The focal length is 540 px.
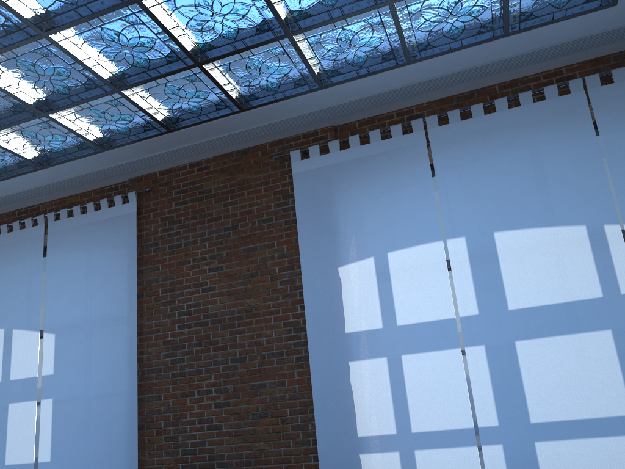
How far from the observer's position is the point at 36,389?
5.75 m

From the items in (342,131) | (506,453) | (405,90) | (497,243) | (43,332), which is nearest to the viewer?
(506,453)

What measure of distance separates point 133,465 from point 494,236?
393 centimetres

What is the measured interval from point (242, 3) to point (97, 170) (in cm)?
290

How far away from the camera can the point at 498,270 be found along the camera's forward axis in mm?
4435

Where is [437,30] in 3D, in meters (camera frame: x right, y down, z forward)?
(0.96, -1.73, 4.15)

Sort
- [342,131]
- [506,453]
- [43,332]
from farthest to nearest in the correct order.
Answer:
[43,332], [342,131], [506,453]

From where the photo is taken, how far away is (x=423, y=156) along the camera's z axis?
4.88 m

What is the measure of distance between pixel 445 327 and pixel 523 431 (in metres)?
0.97

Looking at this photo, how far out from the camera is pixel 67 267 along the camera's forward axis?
5.99 meters

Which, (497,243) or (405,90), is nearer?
(497,243)

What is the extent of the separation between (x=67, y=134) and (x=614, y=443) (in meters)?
5.26

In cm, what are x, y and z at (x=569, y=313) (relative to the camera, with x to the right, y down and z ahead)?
(199, 44, 418)

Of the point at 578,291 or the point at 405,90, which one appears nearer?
the point at 578,291

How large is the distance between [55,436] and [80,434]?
1.04ft

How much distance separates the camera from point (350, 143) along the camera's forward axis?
515 cm

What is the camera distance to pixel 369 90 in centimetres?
482

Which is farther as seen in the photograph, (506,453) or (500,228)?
(500,228)

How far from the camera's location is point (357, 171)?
5.07 meters

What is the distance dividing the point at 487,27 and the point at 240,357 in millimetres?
3526

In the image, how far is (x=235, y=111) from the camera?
4.97 m

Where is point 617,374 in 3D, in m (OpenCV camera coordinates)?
(2.25, 0.87, 3.98)

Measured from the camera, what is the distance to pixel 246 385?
5.04 m
